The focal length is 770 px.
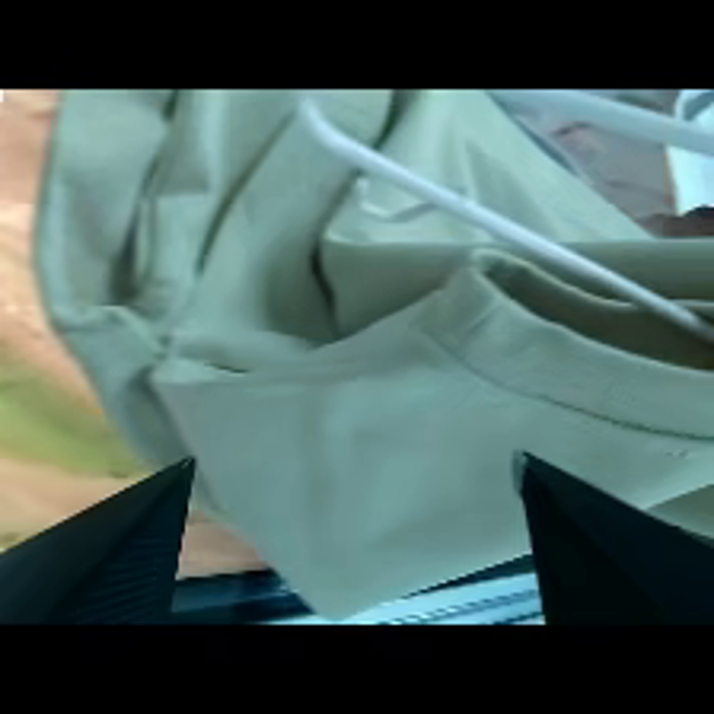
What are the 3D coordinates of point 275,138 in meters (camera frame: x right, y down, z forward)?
(-0.031, -0.125, 0.416)

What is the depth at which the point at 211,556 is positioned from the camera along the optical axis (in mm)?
398

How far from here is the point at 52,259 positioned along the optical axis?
1.082ft

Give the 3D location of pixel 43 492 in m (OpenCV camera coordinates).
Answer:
(-0.127, 0.054, 0.336)

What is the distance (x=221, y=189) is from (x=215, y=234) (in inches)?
0.89

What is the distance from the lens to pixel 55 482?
340 mm

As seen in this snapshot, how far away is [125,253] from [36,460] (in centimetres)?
10.1

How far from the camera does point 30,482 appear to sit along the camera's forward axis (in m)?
0.33

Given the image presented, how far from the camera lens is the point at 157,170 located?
36.3cm

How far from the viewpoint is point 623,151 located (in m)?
0.77

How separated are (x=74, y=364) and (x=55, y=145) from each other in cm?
9.6

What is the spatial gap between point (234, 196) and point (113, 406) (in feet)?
0.42

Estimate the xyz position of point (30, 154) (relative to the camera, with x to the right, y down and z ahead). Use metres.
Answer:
(-0.129, -0.091, 0.326)

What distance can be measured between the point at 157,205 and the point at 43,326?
77mm

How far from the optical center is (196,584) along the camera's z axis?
393 mm

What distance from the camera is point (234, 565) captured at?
40.8cm

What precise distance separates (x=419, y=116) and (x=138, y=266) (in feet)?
0.79

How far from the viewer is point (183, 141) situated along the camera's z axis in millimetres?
369
